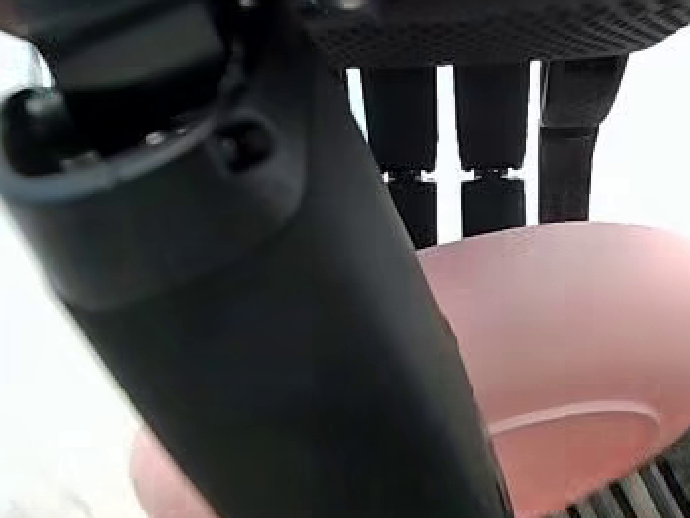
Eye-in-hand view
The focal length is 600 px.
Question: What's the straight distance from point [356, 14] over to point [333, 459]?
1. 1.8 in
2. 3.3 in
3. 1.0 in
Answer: 1

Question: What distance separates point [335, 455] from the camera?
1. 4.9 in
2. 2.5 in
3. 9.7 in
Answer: 2

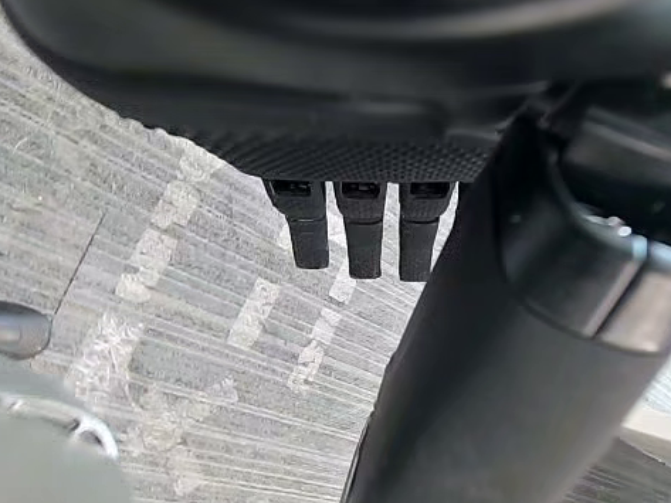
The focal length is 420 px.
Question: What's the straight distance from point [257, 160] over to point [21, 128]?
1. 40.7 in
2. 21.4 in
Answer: 2

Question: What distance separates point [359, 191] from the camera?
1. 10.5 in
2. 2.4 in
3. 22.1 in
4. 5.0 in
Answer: 4

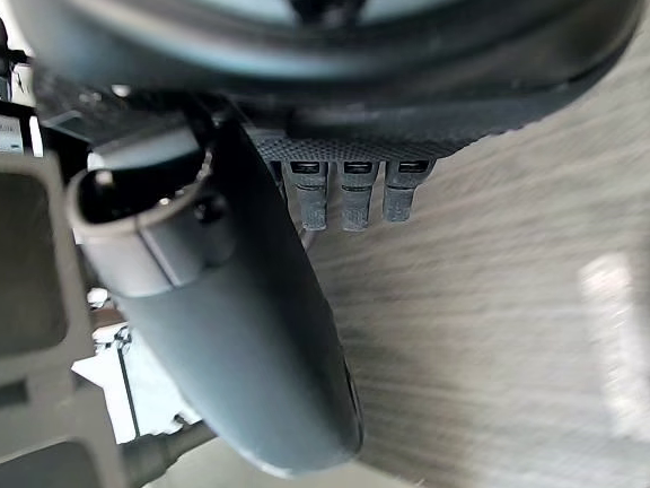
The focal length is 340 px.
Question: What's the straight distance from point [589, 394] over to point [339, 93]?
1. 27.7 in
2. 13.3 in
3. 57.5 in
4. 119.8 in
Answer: 1

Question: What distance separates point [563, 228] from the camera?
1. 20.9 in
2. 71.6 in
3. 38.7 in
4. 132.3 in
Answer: 1

